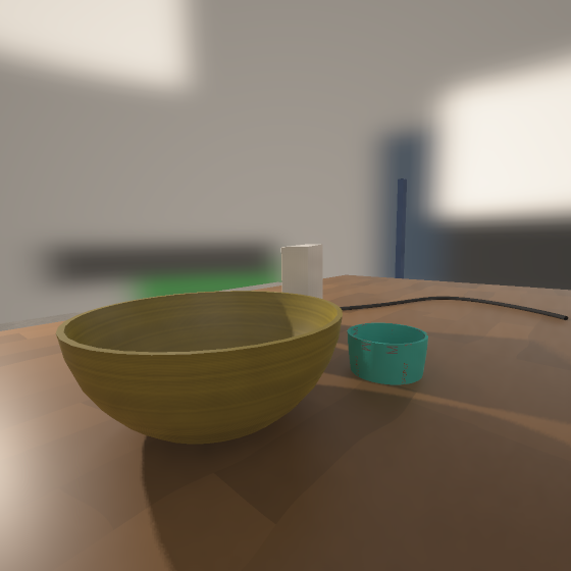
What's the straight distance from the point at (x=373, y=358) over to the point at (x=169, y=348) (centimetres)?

14.9 cm

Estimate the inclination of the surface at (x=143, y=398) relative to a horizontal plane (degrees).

71 deg

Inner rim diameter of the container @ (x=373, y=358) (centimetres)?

5.6 cm

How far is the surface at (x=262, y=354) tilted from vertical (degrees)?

9 deg

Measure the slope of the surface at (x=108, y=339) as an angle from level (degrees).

71 deg

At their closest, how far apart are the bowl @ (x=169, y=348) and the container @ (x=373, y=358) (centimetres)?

3.5 cm

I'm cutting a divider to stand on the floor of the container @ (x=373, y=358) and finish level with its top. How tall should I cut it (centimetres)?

2.5 cm

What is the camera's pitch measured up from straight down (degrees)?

82 deg

